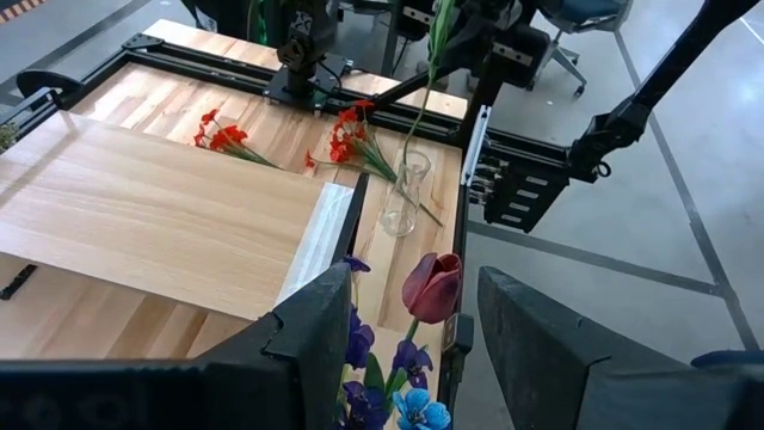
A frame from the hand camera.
Looking at this photo, which direction (right or left) should the gripper shift to avoid the dark red bloom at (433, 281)?
Left
Does the flower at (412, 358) need to move down or up in the image so that it reaches the dark red bloom?
Up
